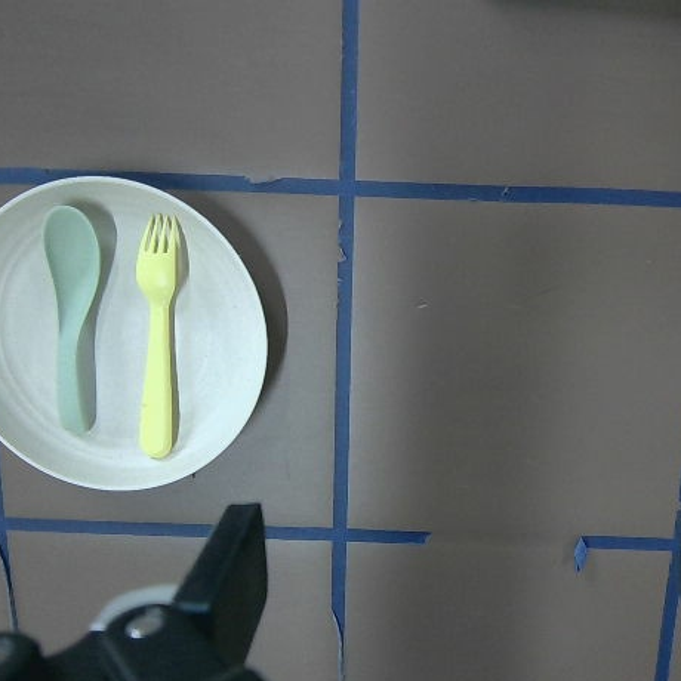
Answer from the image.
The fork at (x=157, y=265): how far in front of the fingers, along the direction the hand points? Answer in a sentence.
Along where the gripper points, the separation between its tips and the fork at (x=157, y=265) is 27.4 cm.

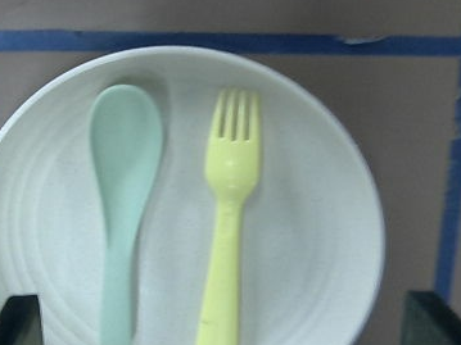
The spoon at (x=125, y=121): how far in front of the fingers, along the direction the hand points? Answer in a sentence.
Along where the gripper points, the separation between its tips and the spoon at (x=125, y=121) is 12.9 cm.

